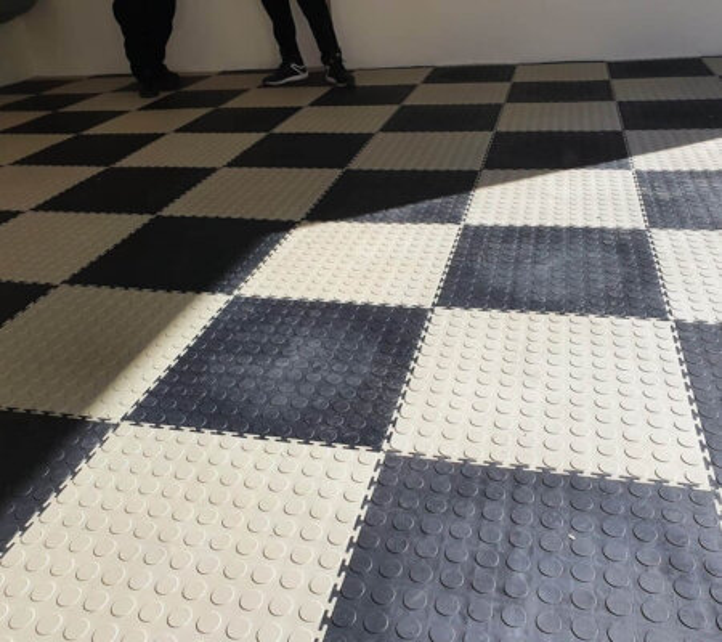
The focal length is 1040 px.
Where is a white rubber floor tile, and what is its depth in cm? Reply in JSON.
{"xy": [551, 397], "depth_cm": 205.8}
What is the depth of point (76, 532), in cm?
187.4
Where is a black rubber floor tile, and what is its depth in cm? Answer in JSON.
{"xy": [291, 373], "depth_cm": 219.2}
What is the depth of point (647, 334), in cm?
221.0
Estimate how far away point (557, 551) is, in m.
1.770
